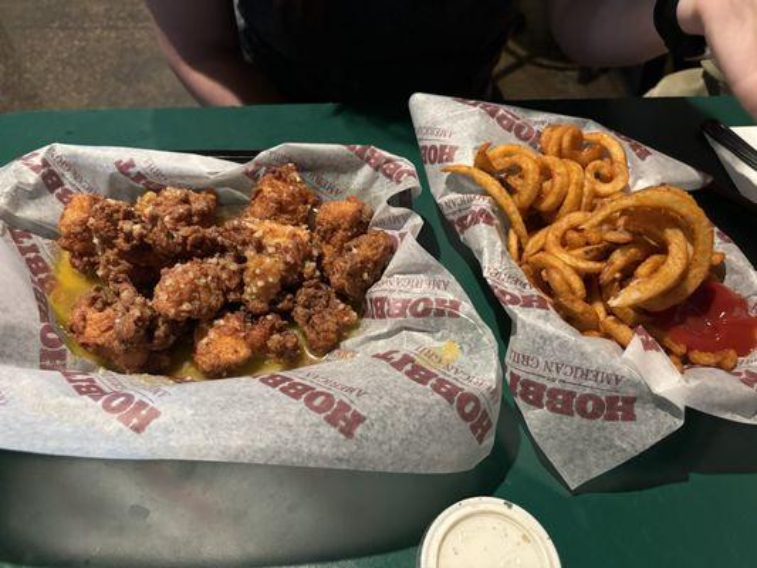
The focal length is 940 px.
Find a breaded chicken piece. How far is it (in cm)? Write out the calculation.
Location: (122, 330)
Opposite edges: (74, 307), (166, 348)
Span in the image = sqrt((166 - 74)^2 + (348 - 307)^2) = 101 px
Real span ≈ 5.0 cm
Depth = focal length * real span / span in the image = 940 * 5.0 / 101 = 46.5 cm
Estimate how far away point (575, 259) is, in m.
0.474
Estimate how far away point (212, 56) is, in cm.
60.7
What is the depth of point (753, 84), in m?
0.473
